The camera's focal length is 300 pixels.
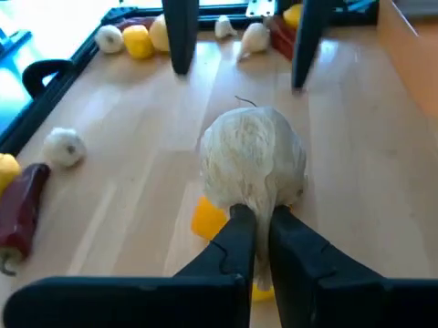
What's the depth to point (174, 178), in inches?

The camera is 13.4 inches from point (174, 178).

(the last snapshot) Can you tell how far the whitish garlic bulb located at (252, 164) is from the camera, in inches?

About 4.2 inches.

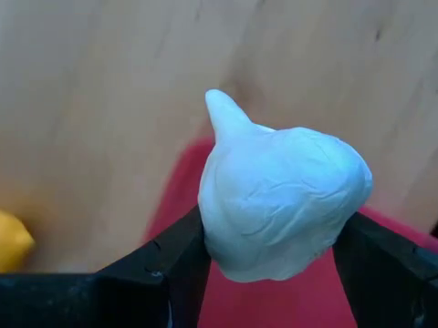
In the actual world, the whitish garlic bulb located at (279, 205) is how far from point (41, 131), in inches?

Around 7.9 inches, point to point.

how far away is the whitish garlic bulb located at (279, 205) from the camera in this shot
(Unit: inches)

Its depth is about 3.1 inches.

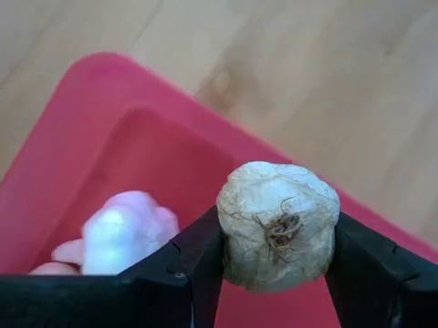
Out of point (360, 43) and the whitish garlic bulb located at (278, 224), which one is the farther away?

Point (360, 43) is deeper.

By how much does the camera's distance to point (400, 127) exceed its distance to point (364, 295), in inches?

Close to 6.0 inches.

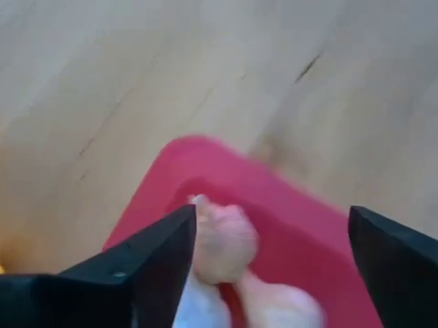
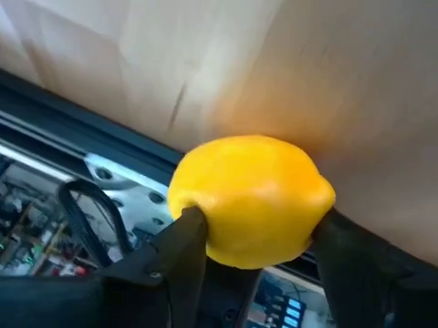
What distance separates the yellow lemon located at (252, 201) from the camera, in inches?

It's 3.8 inches away.

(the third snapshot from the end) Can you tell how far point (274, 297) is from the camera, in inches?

About 8.1 inches.

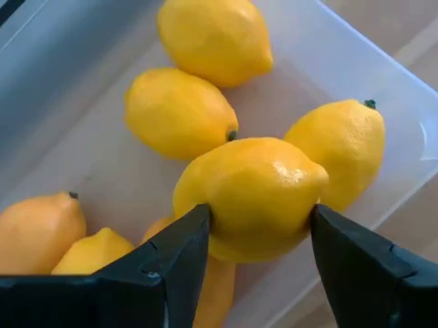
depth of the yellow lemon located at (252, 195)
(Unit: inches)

4.0 inches or so.

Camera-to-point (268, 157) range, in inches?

That's 4.2 inches.

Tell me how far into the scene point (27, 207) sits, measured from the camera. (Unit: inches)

7.0 inches, roughly.

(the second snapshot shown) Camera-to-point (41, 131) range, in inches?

8.5 inches from the camera.

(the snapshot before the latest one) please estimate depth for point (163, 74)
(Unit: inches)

Depth: 4.4 inches.

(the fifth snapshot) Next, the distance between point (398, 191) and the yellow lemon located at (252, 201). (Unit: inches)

About 2.6 inches, straight-line.

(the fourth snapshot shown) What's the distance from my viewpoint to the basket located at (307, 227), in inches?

Roughly 8.0 inches from the viewpoint.

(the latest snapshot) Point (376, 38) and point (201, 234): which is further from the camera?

I'd go with point (376, 38).

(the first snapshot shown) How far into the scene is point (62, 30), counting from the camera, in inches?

Around 109.6 inches.

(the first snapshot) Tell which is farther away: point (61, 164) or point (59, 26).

Point (59, 26) is deeper.

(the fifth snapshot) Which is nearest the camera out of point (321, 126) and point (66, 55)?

It's point (321, 126).

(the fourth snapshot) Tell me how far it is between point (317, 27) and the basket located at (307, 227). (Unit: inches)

Approximately 6.3 inches.

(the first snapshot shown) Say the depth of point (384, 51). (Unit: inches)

17.7 inches.

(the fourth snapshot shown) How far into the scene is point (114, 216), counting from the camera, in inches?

7.8 inches from the camera.

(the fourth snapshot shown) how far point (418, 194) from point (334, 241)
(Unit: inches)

Roughly 3.3 inches in a straight line.

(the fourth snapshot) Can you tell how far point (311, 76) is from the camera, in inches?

Approximately 9.0 inches.

